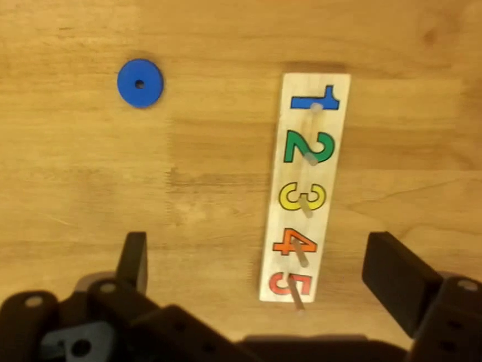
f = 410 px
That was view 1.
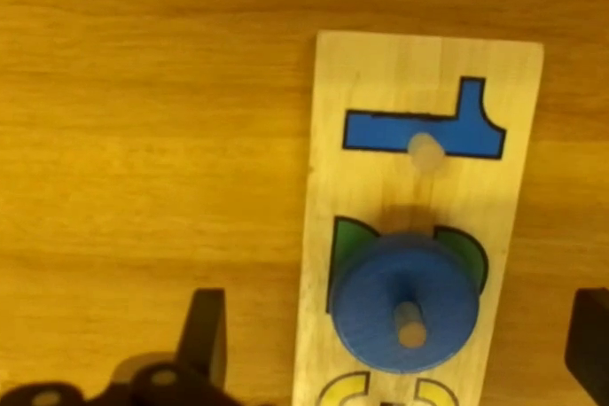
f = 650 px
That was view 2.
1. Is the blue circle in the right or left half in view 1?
left
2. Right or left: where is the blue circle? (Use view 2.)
right
